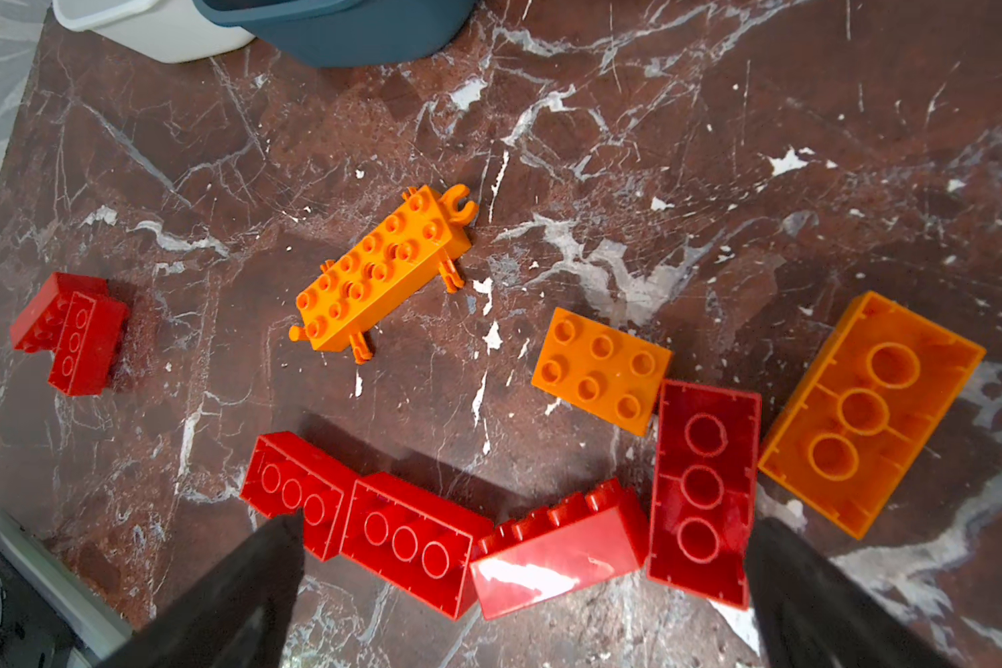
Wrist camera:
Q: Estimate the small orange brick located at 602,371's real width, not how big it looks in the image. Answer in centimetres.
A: 3.2 centimetres.
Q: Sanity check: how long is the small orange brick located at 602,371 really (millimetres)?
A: 47 millimetres.
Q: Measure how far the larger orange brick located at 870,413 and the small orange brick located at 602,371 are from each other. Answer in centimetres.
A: 8.5 centimetres.
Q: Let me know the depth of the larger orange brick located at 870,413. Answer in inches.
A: 5.6 inches.
